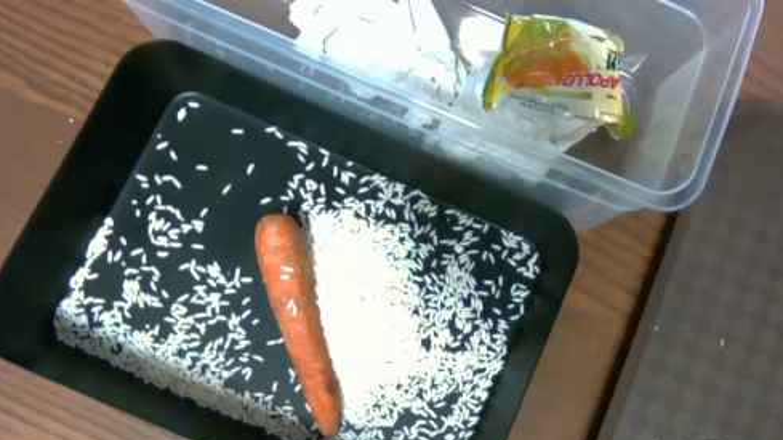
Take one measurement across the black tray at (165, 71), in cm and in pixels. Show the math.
Actual span ≈ 27.6 cm
Edges: (51, 183), (525, 391)
Apparent span = √((525 − 51)² + (391 − 183)²) = 518 px
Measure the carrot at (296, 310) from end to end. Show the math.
Actual span ≈ 12.8 cm
Edges: (273, 215), (329, 437)
Apparent span = √((329 − 273)² + (437 − 215)²) = 229 px
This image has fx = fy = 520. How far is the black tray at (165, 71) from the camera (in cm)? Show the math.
Depth = focal length × actual span ÷ apparent span = 520 × 27.6 ÷ 518 = 27.7 cm
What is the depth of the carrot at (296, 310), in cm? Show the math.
Depth = focal length × actual span ÷ apparent span = 520 × 12.8 ÷ 229 = 29.1 cm
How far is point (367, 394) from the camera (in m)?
0.304
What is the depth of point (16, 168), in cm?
31.0
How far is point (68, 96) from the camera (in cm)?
31.7
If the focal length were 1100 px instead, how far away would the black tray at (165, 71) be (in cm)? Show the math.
Depth = focal length × actual span ÷ apparent span = 1100 × 27.6 ÷ 518 = 58.6 cm
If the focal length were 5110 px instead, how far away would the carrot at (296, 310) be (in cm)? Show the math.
Depth = focal length × actual span ÷ apparent span = 5110 × 12.8 ÷ 229 = 285.6 cm
